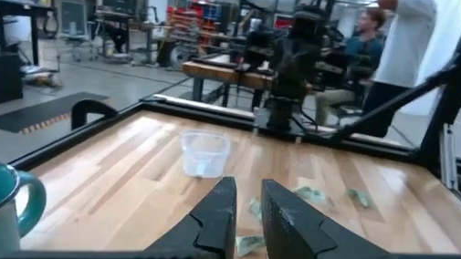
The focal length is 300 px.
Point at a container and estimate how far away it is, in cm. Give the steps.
Position in the image: (199, 162)
Edge pixels: (183, 154), (228, 154)
Apparent size = 228 - 183 = 45 px
Actual size ≈ 7.6 cm
Depth = focal length · actual size / apparent size = 300 · 7.6 / 45 = 50.7 cm
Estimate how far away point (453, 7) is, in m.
3.453
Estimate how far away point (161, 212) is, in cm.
39.7
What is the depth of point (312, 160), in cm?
64.2
